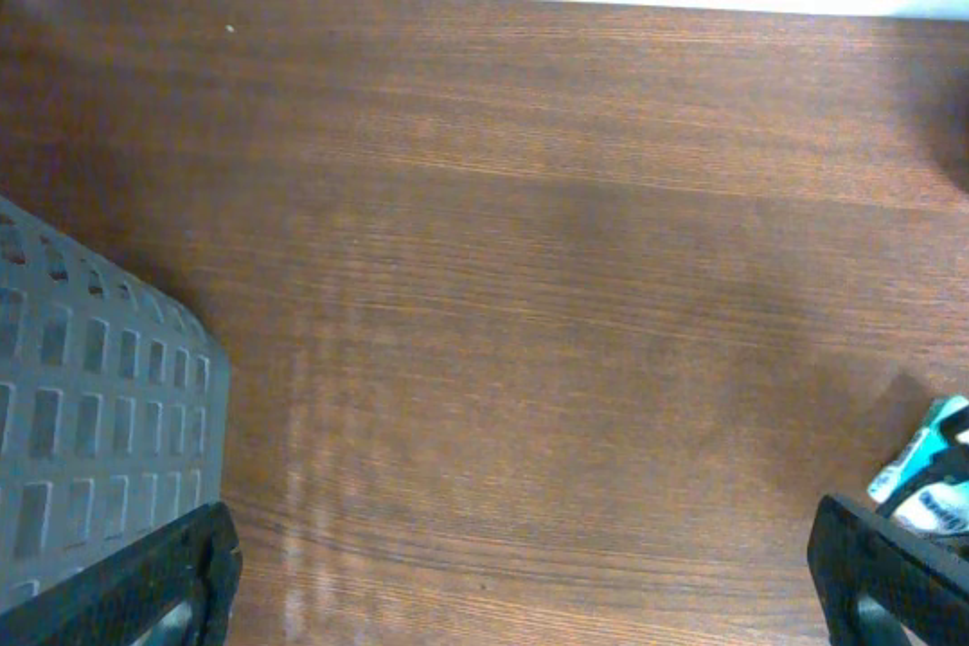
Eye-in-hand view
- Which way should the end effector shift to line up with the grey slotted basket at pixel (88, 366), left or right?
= left
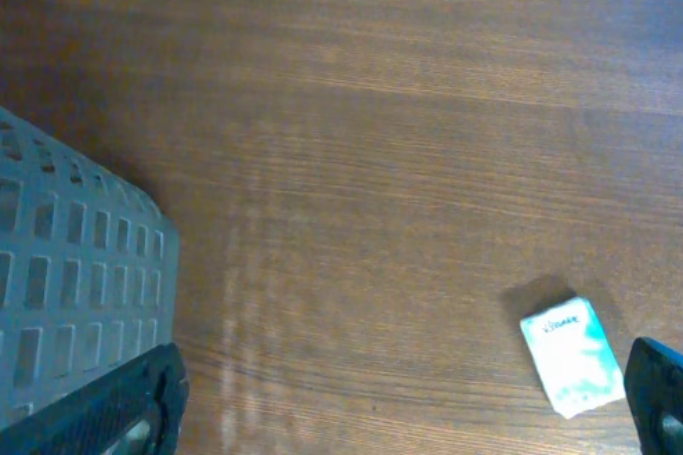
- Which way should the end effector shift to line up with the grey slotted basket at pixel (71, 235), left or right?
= left
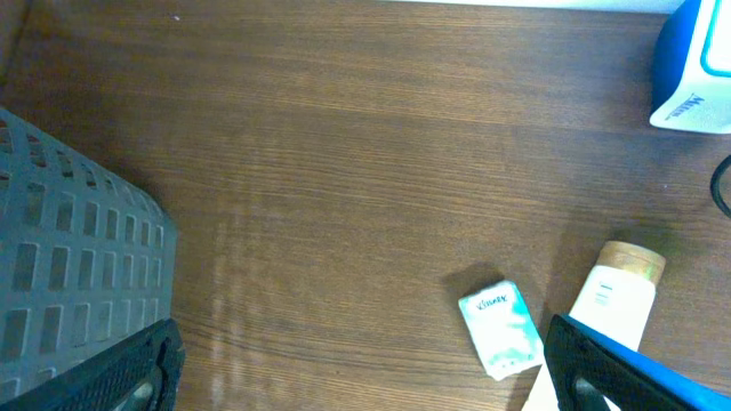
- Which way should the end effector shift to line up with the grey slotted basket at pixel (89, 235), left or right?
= left
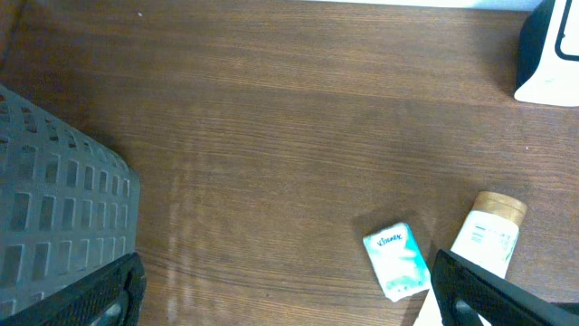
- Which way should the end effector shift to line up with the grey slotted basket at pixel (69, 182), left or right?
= left
